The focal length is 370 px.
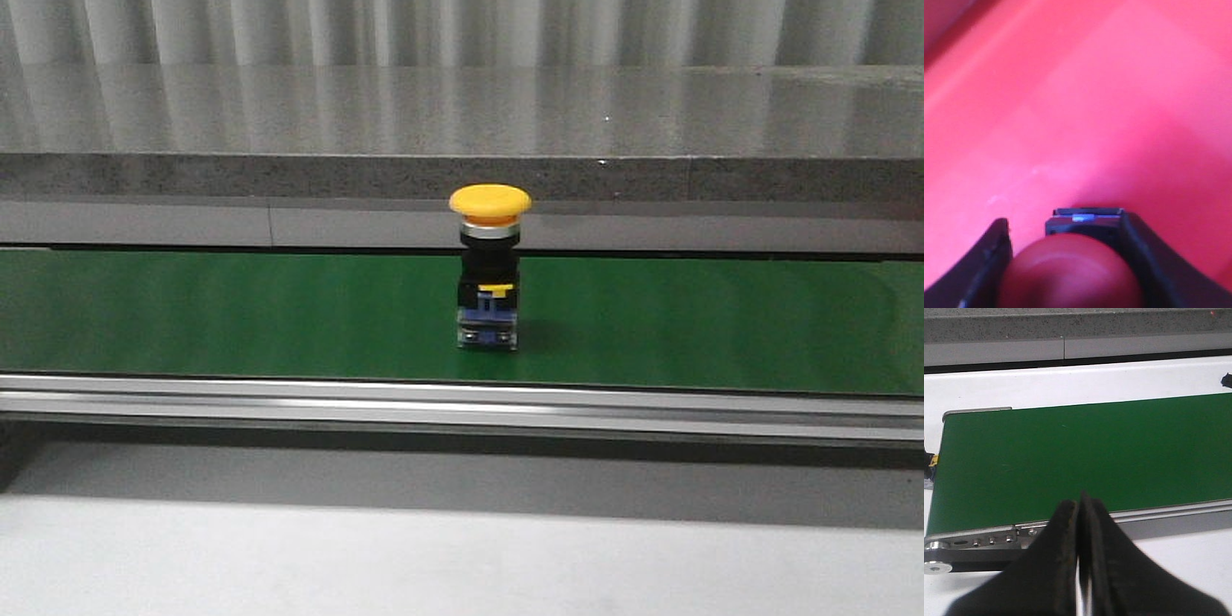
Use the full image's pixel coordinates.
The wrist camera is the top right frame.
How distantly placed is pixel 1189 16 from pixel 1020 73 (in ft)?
0.309

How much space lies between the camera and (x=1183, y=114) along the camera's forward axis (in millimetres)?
179

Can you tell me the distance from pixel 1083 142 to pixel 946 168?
0.251 ft

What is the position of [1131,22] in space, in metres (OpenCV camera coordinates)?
(0.028, -0.071, 0.197)

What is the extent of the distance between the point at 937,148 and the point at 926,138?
10 mm

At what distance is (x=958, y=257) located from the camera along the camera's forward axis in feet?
0.600

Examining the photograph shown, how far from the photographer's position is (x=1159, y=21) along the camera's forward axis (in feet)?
0.637

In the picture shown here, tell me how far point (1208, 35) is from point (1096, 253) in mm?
141

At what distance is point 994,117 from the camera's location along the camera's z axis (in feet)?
0.652

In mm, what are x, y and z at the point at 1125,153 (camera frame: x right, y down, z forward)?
(23, 0, 180)

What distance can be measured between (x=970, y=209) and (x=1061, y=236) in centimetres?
10.6

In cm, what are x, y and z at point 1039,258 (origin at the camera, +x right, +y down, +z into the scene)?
(-1.0, 2.5, 9.0)

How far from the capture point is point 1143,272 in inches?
3.51

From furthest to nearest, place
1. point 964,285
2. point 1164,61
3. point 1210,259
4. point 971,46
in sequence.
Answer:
point 971,46, point 1164,61, point 1210,259, point 964,285

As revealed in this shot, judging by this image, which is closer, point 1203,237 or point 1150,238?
point 1150,238

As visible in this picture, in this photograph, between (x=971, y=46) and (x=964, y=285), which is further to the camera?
(x=971, y=46)

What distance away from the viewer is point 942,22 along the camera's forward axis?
0.205 metres

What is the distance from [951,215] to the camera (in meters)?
0.189

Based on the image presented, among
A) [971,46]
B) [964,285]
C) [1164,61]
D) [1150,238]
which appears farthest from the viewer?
[971,46]

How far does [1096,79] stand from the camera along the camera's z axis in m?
0.193

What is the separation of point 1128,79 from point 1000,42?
0.078 m

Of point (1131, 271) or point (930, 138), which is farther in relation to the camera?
point (930, 138)

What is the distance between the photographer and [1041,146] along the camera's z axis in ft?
0.622
